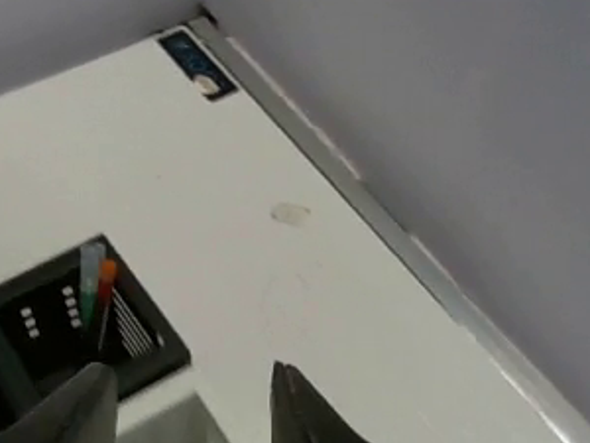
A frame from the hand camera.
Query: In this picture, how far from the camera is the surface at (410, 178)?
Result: Roughly 0.676 metres.
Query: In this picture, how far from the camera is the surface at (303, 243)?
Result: Roughly 0.669 metres.
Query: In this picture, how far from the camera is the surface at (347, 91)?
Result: Roughly 0.707 metres.
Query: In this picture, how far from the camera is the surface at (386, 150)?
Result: Roughly 0.689 metres.
